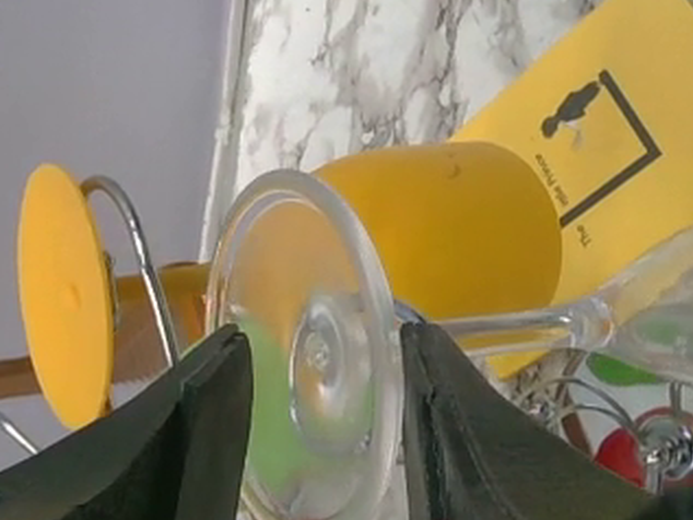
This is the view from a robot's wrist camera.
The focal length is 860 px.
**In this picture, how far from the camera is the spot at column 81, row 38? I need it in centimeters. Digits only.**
65.1

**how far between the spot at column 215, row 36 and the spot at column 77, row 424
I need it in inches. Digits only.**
21.5

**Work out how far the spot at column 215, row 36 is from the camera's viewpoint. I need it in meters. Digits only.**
0.732

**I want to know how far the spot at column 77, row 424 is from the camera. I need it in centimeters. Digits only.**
24.3

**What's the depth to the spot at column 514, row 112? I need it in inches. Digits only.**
20.2

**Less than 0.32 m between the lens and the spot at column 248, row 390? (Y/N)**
Y

